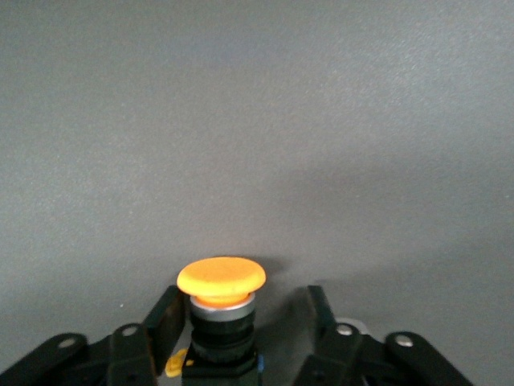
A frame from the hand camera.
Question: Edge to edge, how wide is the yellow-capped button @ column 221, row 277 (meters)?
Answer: 0.039

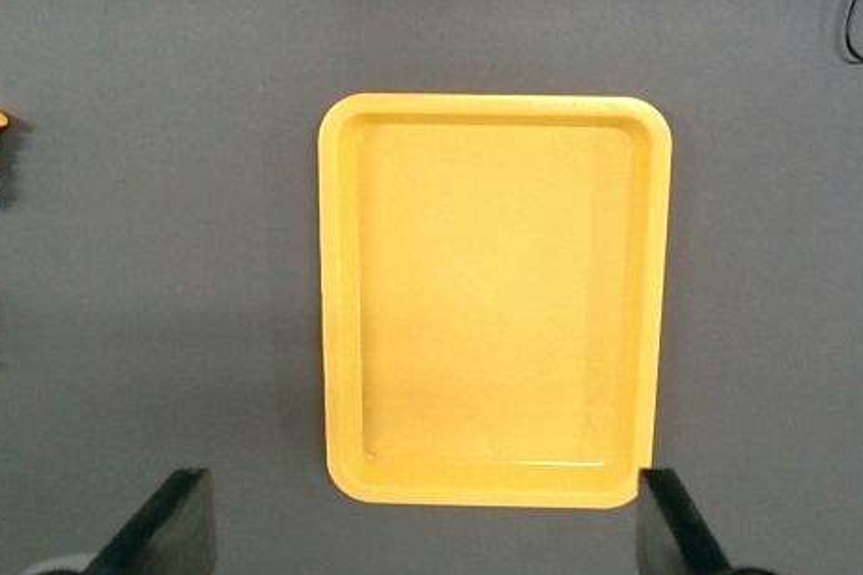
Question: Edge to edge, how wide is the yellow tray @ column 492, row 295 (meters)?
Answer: 0.265

